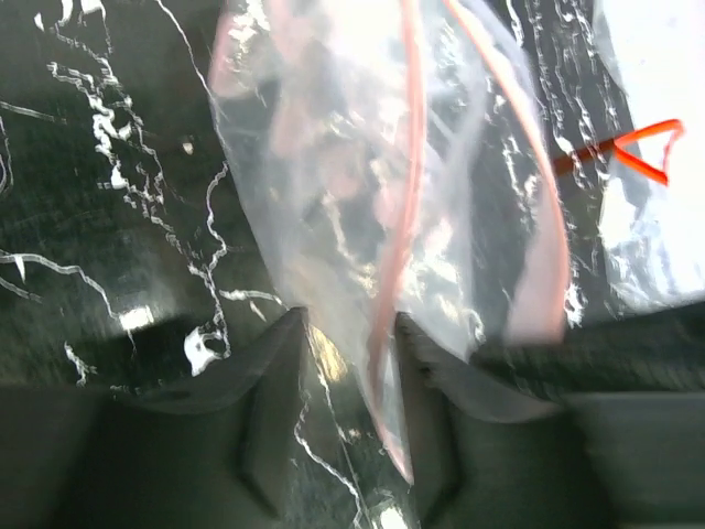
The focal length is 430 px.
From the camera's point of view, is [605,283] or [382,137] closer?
[382,137]

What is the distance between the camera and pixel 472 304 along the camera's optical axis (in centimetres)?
32.0

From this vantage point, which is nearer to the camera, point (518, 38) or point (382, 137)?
point (382, 137)

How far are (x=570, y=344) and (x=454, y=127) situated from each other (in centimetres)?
24.3

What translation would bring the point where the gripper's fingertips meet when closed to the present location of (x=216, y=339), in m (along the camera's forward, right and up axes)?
(0.062, -0.066, -0.016)

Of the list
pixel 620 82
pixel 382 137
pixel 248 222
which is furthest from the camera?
pixel 620 82

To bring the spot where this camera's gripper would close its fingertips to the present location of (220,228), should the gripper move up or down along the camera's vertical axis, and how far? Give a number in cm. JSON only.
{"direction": "up", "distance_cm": 4.0}

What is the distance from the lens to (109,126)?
7.61 inches

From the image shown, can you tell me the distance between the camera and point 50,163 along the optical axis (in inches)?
7.05

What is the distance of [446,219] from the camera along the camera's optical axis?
315mm

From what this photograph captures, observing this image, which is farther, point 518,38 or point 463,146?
point 518,38

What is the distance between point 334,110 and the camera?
0.265 meters

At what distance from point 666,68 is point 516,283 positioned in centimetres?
39.1

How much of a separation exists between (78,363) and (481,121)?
323mm

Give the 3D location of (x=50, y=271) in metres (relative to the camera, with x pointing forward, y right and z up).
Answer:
(0.175, -0.125, -0.001)

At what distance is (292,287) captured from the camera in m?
0.238

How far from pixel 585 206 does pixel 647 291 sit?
0.131m

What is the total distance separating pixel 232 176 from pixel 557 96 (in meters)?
0.356

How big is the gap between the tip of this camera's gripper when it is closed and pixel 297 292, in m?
0.095

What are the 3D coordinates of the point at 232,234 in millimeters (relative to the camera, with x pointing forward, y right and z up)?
(222, -62, 18)

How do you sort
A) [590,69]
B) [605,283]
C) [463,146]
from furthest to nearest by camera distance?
[590,69]
[605,283]
[463,146]

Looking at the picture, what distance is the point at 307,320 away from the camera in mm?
241

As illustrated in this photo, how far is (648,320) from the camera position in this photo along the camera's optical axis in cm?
12.1

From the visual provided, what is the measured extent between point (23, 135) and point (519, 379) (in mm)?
212

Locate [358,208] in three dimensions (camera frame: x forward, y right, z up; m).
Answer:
(0.268, 0.003, 0.037)

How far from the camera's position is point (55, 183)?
179mm

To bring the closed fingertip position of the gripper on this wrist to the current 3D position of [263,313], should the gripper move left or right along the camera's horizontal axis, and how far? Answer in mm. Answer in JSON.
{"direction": "left", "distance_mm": 46}
